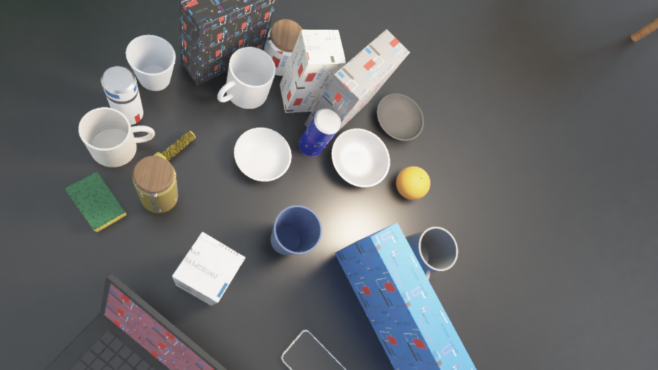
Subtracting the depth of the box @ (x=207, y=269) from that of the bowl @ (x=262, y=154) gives 27.9 centimeters.
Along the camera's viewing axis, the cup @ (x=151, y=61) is 85.7 centimeters out.
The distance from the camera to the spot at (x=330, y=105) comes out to 81.7 centimeters.
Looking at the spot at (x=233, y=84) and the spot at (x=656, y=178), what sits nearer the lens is the spot at (x=233, y=84).
